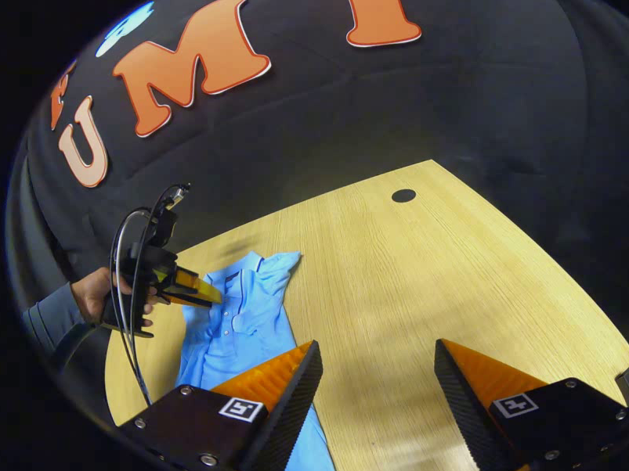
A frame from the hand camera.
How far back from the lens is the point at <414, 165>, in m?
0.577 m
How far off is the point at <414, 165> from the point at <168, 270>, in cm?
59.0 cm
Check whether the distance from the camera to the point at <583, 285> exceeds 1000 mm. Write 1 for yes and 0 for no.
0
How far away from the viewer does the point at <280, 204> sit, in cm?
64.9 cm
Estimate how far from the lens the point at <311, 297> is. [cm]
37.6 cm
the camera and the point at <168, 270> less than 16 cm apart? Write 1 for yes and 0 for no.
0
